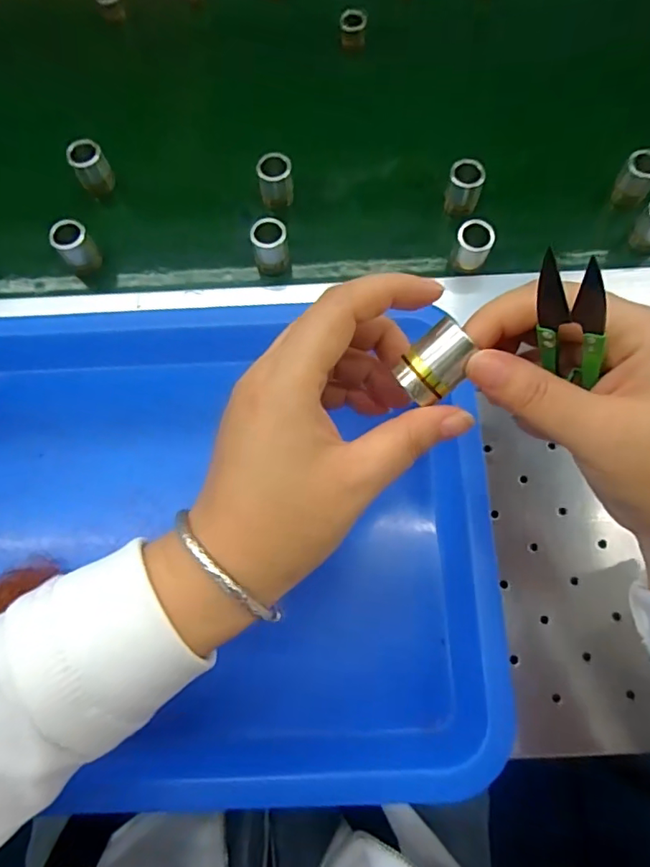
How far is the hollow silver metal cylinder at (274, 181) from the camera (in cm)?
37.9
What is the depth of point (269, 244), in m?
0.349
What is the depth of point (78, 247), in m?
0.352
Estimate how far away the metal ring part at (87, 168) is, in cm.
38.3
